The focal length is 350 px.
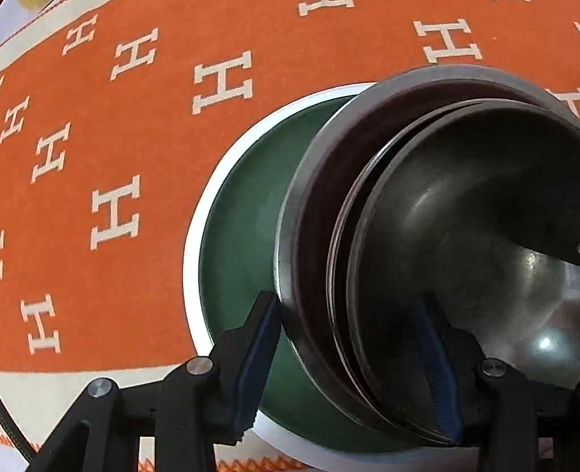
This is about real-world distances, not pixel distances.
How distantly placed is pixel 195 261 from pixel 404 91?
11.8cm

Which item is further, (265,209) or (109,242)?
(109,242)

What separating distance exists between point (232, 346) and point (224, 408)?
0.85 inches

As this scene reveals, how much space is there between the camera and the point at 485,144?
108 mm

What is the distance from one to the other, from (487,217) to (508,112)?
4.4 centimetres

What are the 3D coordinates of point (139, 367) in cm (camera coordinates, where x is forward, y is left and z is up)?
(20.1, 10.0, -8.5)

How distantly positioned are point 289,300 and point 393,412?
50 millimetres

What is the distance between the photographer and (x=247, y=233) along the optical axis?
6.43 inches

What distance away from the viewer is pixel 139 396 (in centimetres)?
7.7

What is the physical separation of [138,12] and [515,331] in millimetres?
396

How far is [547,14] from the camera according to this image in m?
0.205

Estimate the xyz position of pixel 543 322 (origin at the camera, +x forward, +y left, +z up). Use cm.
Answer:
(11.0, -10.0, -3.7)

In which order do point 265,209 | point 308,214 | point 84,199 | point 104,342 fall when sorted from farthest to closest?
point 84,199
point 104,342
point 265,209
point 308,214

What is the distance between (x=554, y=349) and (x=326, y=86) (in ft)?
0.669

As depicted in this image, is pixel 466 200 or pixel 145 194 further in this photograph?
pixel 145 194

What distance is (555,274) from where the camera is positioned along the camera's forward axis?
0.356 feet

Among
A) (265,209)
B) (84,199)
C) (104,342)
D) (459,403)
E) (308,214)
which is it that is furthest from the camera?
(84,199)

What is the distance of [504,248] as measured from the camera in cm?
11.9

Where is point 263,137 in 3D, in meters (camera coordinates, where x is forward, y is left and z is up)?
(0.162, 0.013, 0.047)

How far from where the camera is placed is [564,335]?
102mm

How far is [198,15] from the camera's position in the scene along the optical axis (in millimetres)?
258

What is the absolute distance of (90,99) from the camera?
0.258 m

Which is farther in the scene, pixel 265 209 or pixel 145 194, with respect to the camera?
pixel 145 194
